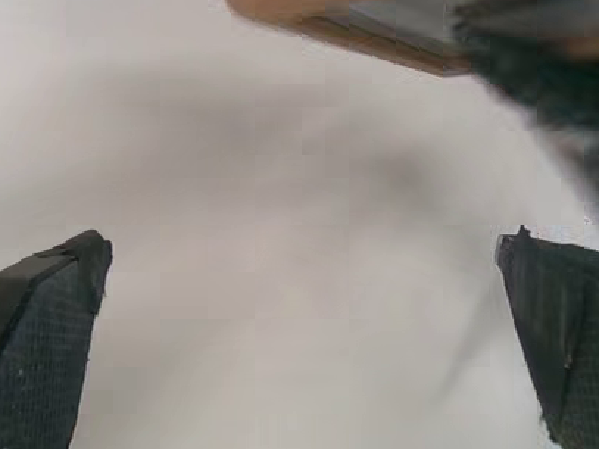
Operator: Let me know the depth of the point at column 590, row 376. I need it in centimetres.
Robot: It's roughly 7.8 centimetres from the lens.
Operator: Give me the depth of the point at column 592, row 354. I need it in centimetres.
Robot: Roughly 7.7 centimetres from the viewpoint.
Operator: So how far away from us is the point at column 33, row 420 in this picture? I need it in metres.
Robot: 0.070 metres from the camera.
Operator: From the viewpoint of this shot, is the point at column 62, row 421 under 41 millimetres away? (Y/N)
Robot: N
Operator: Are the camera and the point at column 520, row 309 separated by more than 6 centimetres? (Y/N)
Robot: Y
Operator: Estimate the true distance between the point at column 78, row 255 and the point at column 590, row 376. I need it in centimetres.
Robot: It comes to 7.4 centimetres.
